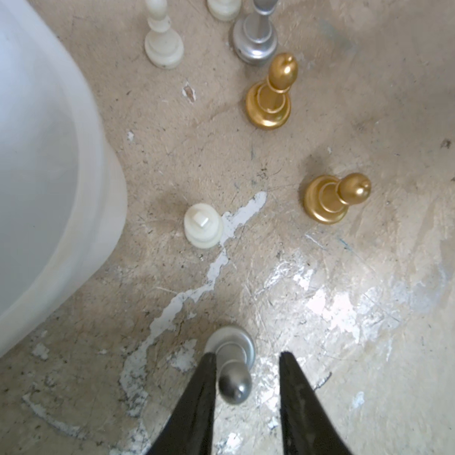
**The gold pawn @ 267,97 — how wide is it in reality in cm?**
2.0 centimeters.

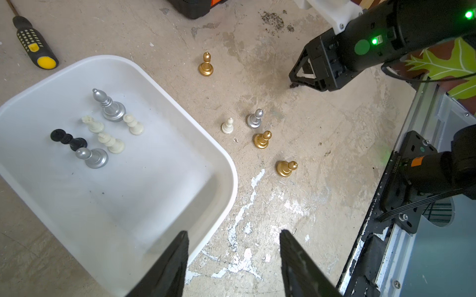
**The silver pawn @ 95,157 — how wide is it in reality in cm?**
2.3 centimeters.

